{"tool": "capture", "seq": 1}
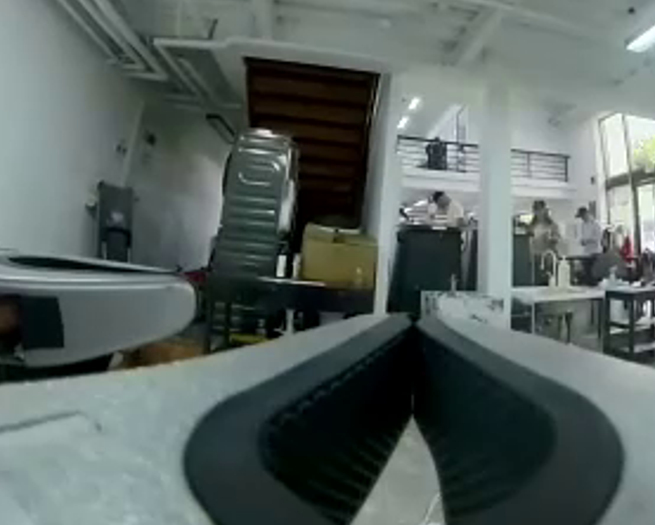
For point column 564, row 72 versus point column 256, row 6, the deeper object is point column 564, row 72.
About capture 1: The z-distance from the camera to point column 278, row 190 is two hundred ninety-seven centimetres.
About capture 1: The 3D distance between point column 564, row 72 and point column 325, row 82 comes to two hundred forty-four centimetres.
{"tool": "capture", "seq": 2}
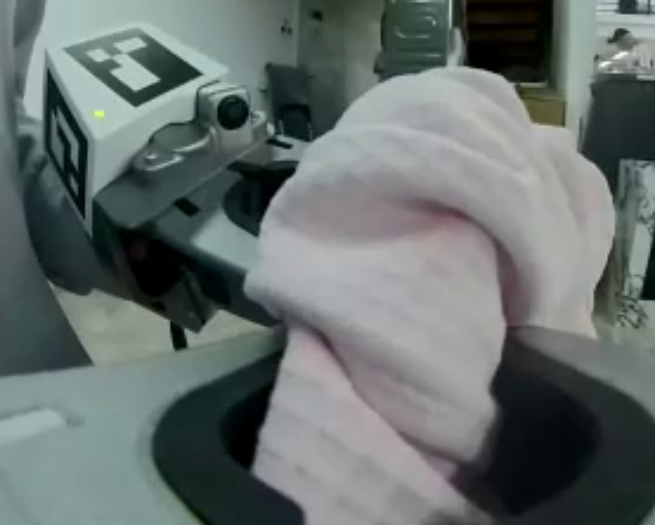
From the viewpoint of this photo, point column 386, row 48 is two hundred nineteen centimetres away.
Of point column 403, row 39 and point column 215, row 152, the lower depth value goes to point column 215, row 152.
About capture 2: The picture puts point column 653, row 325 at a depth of one hundred thirty-nine centimetres.
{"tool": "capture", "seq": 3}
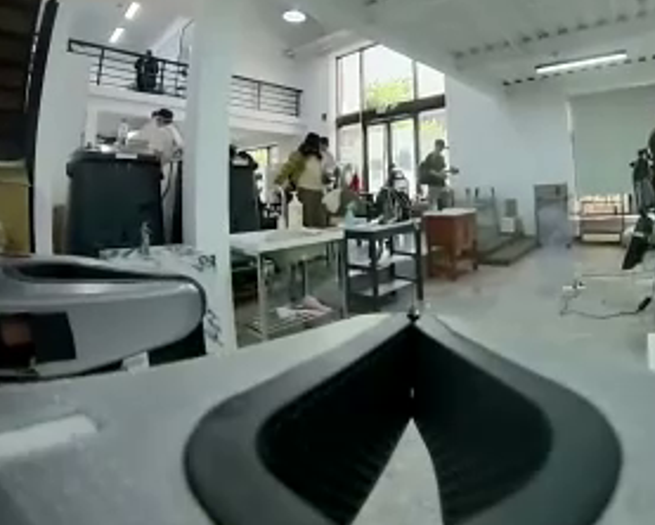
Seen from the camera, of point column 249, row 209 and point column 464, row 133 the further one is point column 464, row 133.
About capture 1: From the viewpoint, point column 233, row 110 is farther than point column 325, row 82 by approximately one hundred ten centimetres.
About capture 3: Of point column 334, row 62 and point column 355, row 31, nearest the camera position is point column 355, row 31.
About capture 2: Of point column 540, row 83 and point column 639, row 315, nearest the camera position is point column 639, row 315.
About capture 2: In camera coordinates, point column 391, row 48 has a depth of two hundred seventeen centimetres.
